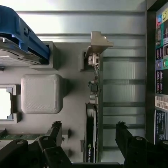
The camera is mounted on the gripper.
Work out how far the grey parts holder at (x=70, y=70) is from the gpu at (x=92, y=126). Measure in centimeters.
roughly 10.9 centimeters
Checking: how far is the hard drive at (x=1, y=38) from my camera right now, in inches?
roughly 3.5 inches
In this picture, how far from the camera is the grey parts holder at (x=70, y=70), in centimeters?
roughly 23.5 centimeters
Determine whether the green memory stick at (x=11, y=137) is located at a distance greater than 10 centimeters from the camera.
yes
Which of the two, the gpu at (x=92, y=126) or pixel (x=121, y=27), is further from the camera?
pixel (x=121, y=27)
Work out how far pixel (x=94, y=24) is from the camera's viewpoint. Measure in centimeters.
roughly 23.9 centimeters
